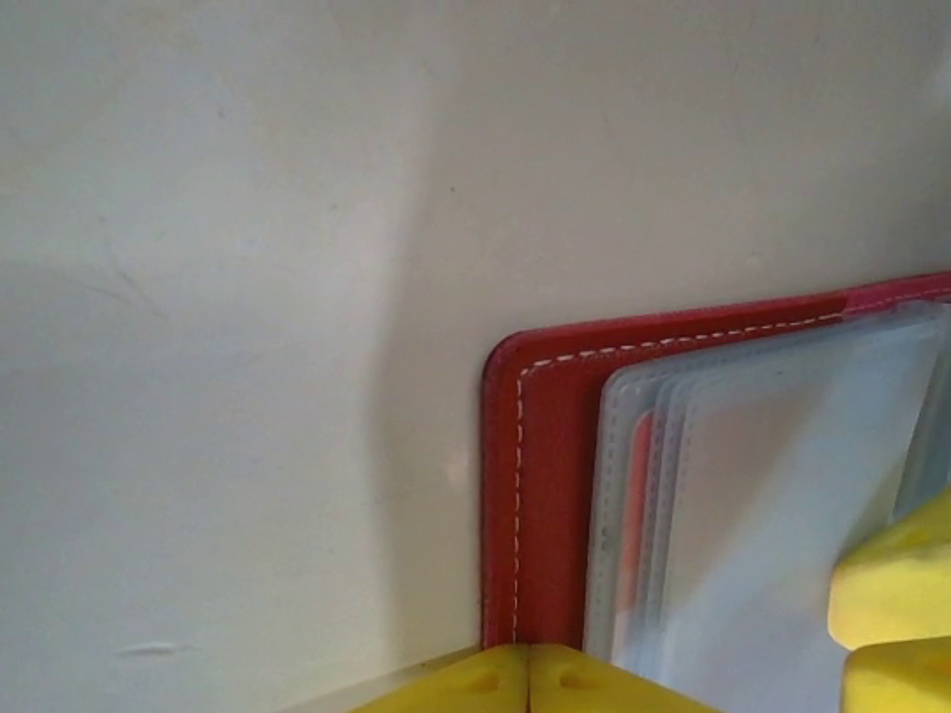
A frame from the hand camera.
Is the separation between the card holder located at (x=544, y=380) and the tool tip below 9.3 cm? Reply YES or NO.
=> YES.
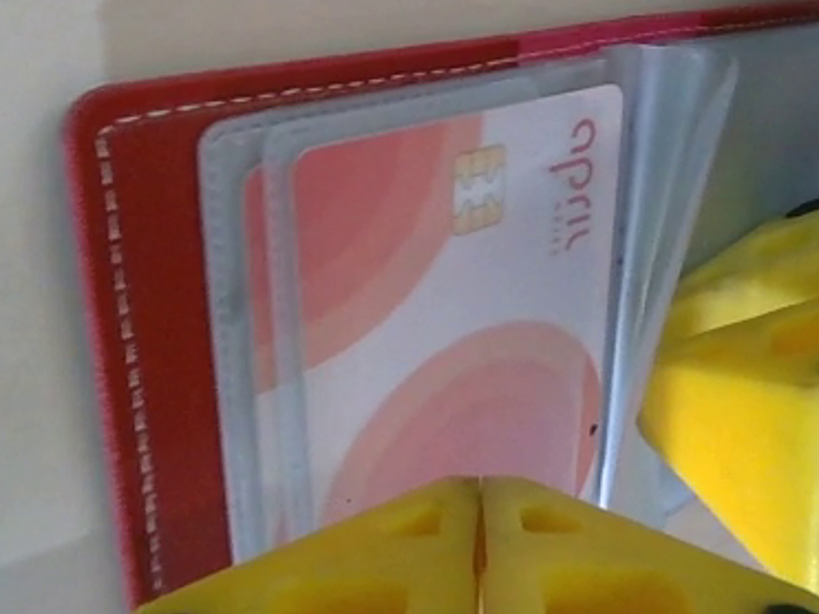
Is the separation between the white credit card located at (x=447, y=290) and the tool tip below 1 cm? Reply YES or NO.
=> NO.
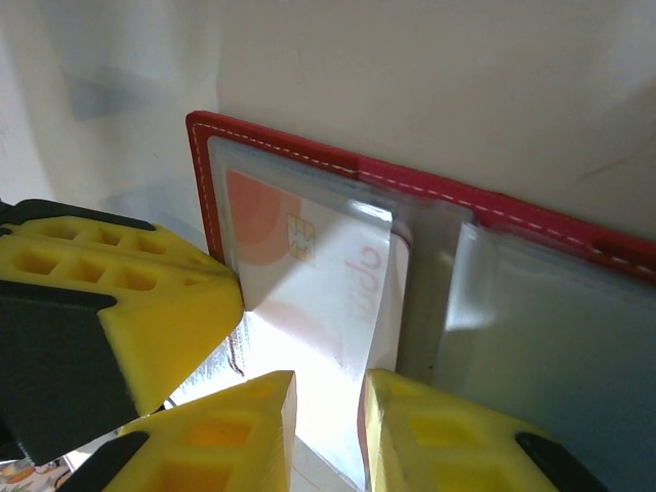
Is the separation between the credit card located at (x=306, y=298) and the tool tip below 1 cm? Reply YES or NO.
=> NO.
